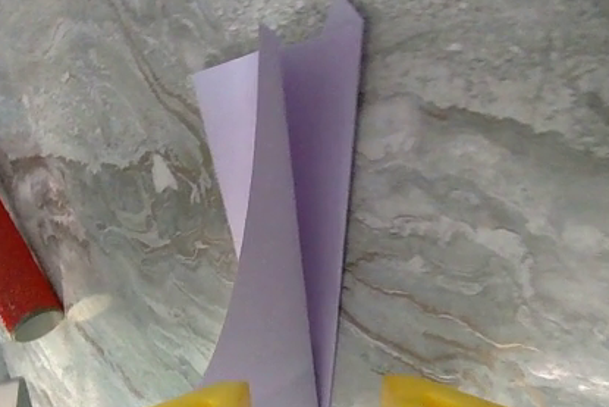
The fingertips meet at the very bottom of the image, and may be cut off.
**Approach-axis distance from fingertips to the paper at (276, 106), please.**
8.7 cm

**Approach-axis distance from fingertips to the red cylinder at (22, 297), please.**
27.2 cm

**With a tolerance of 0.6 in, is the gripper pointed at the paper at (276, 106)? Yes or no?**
no

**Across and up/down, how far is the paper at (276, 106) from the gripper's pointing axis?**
left: 1.0 cm and up: 2.4 cm

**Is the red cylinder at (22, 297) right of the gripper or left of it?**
left

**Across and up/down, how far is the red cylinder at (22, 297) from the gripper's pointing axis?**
left: 20.9 cm and down: 17.6 cm

